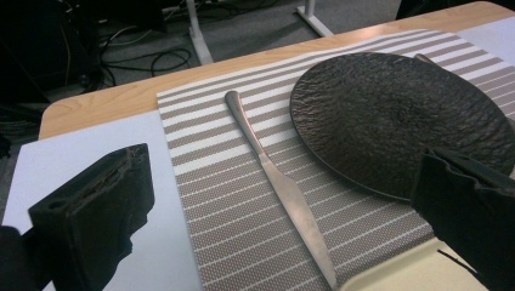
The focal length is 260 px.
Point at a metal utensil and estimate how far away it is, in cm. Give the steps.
Location: (288, 192)
Edges: (276, 193), (295, 183)
Span in the image = sqrt((295 - 276)**2 + (193 - 183)**2) = 21 px
Actual span ~ 2.0 cm
Depth = focal length * actual span / span in the image = 260 * 2.0 / 21 = 24.8 cm
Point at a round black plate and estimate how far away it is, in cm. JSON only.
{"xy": [381, 106], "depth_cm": 28.7}
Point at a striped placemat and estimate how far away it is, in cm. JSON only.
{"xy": [250, 251], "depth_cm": 20.0}
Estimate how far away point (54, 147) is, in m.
0.272
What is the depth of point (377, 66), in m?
0.320
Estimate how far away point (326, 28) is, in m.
1.574
